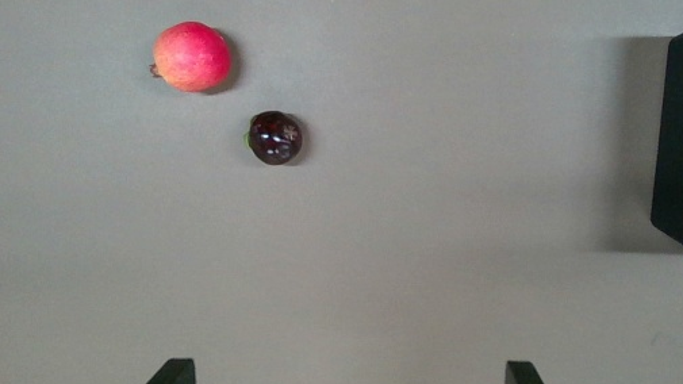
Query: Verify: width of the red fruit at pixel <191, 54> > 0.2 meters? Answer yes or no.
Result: No
